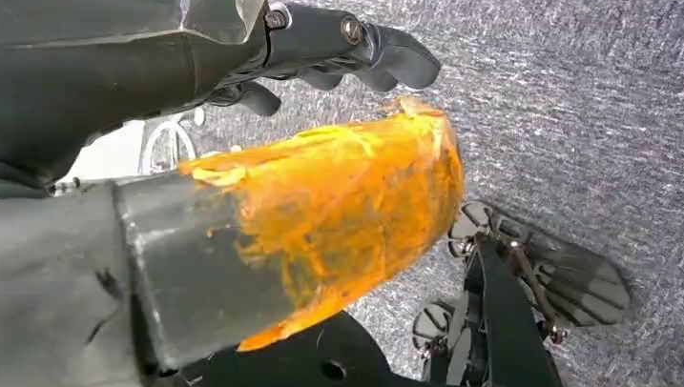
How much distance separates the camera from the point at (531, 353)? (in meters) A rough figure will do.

0.27 m, roughly.

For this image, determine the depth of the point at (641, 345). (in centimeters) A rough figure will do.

Estimated at 46 cm.

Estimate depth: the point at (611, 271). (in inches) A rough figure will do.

Somewhere near 18 in.

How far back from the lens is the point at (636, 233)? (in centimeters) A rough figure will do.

Maybe 46 cm.

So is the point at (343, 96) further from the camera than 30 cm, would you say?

Yes

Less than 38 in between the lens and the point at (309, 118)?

Yes

